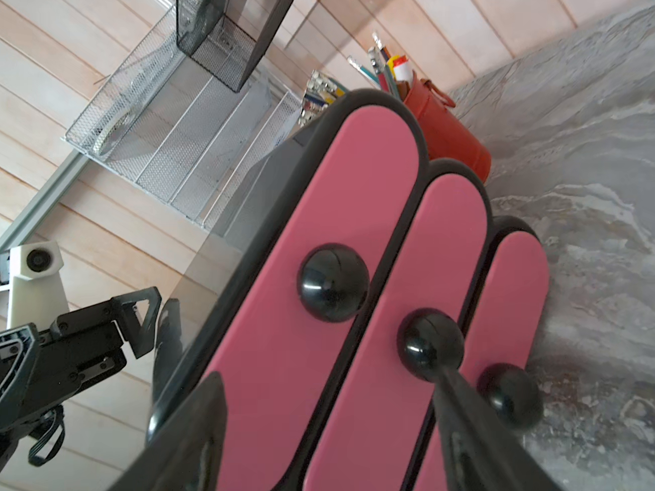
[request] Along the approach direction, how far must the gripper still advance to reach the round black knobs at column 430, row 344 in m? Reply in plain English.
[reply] In the gripper's forward direction, the gap from the tips to the round black knobs at column 430, row 344 measures 0.047m.
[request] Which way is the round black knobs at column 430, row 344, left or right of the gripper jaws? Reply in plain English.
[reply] With the gripper as reference, the round black knobs at column 430, row 344 sit to the right.
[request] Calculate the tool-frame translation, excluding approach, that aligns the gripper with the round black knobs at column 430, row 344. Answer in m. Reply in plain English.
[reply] To line the gripper up with the round black knobs at column 430, row 344 in its own frame, it should move 0.043m right and 0.036m down.
